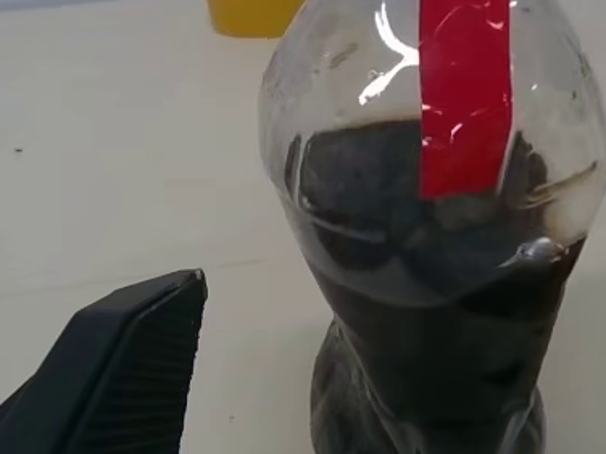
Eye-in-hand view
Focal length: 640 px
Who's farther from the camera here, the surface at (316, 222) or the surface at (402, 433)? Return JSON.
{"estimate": "surface at (402, 433)"}
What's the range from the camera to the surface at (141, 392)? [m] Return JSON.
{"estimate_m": 0.076}
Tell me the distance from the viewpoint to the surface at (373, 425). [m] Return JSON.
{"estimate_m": 0.131}
